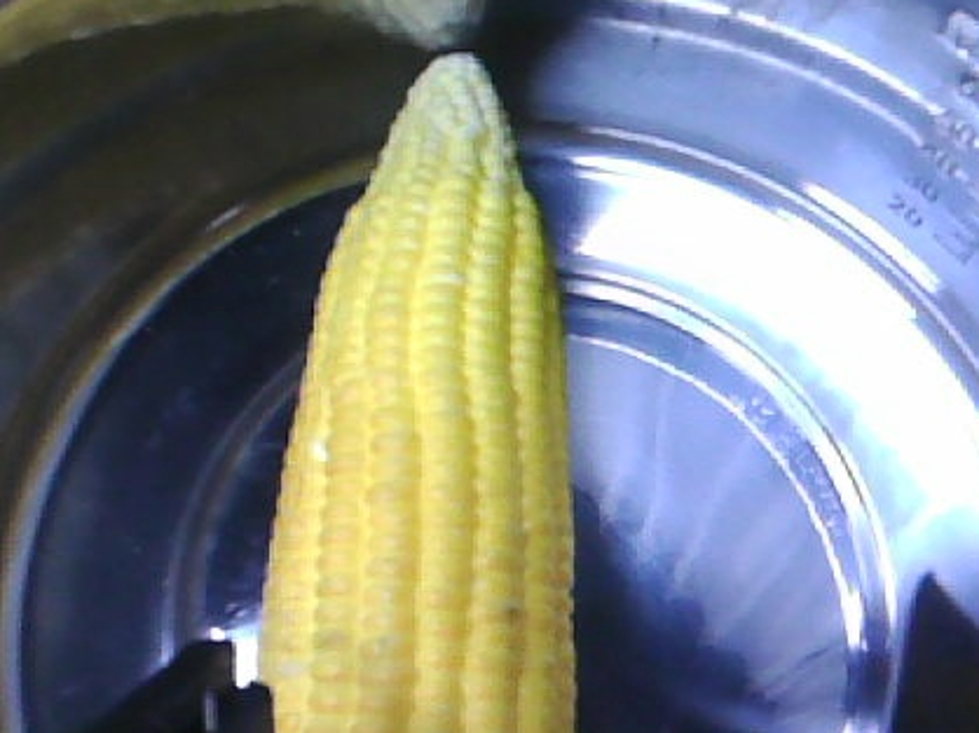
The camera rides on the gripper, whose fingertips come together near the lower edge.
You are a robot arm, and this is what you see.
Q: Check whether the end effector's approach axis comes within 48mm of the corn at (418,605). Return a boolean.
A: True
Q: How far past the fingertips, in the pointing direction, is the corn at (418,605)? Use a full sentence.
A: The corn at (418,605) lies ahead of the gripper tips, along the gripper axis, by 42mm.
